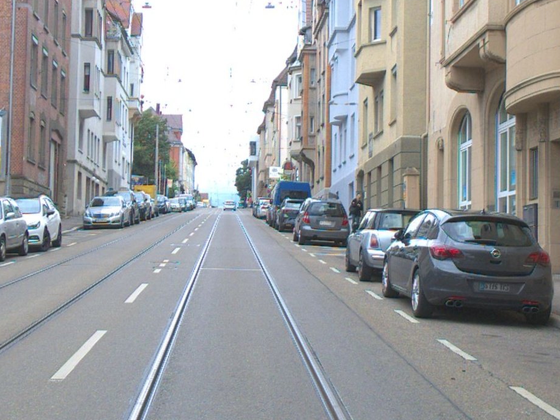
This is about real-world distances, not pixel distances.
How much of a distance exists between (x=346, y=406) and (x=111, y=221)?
126 ft

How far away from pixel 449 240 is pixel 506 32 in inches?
339

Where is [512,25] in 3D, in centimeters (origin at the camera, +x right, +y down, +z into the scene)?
(457, -348, 1963)

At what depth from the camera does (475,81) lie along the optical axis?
77.7 feet

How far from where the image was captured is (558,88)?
1758cm

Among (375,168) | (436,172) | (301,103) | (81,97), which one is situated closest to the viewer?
(436,172)

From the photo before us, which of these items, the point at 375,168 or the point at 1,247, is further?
the point at 375,168

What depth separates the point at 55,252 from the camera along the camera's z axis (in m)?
26.0

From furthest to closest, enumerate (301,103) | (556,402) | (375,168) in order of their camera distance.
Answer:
(301,103), (375,168), (556,402)

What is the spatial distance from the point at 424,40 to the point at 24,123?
18.4 m

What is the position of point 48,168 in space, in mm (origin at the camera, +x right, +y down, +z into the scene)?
(-11504, -1966, 48718)

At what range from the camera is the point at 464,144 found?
88.5 ft

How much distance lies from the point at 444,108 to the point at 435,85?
1.47 metres

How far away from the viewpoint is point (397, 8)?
121 feet

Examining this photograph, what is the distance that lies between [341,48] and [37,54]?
15.2 m

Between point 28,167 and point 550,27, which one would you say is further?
point 28,167

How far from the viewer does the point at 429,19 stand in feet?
113

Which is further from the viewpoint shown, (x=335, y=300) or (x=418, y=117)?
(x=418, y=117)

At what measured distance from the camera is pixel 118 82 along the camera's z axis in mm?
71209

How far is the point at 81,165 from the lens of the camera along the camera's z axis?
2360 inches

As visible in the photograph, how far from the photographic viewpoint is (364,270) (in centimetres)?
1952

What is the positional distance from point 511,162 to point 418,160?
1168 centimetres

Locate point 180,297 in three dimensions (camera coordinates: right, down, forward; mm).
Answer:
(-1536, 1286, 15232)
